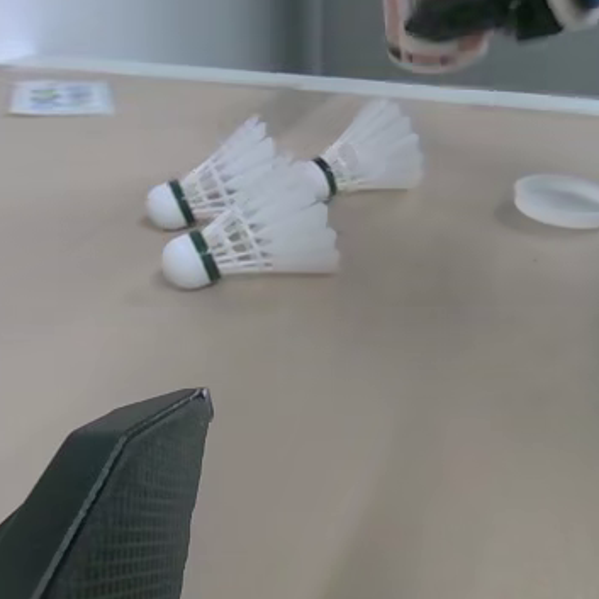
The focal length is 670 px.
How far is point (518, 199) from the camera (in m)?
0.42
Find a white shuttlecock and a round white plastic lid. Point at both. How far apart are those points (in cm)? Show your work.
White shuttlecock: pixel (190, 201), depth ≈ 36.9 cm
Round white plastic lid: pixel (557, 201), depth ≈ 42.1 cm
Difference across the image ≈ 21.5 cm
Depth difference = 42.1 - 36.9 = 5.2 cm
Total distance = sqrt(difference across the image^2 + depth difference^2) = sqrt(21.5^2 + 5.2^2) = 22.1 cm
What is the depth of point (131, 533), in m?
0.07
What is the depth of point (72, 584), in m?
0.06
